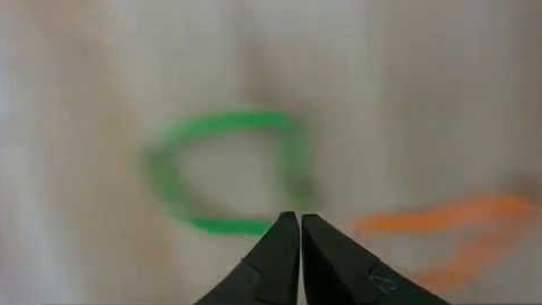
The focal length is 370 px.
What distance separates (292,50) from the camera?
0.134 metres

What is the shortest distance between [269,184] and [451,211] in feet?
0.242

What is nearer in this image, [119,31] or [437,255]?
[119,31]

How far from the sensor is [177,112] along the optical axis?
0.449 feet

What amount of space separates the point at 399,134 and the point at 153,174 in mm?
95

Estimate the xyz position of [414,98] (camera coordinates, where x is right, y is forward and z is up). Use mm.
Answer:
(53, 138, 20)

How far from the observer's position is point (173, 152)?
0.458 feet

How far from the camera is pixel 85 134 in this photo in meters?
0.137

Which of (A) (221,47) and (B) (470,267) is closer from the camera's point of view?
(A) (221,47)

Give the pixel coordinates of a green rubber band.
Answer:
(223, 173)

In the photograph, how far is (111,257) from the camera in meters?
0.147

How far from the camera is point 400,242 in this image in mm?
150

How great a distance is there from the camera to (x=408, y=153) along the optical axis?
0.142 metres

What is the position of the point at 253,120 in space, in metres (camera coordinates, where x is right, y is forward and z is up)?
(-0.007, 0.138, 0.012)

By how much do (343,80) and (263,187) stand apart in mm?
50

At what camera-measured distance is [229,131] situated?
13.9cm

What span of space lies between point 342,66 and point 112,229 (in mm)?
108
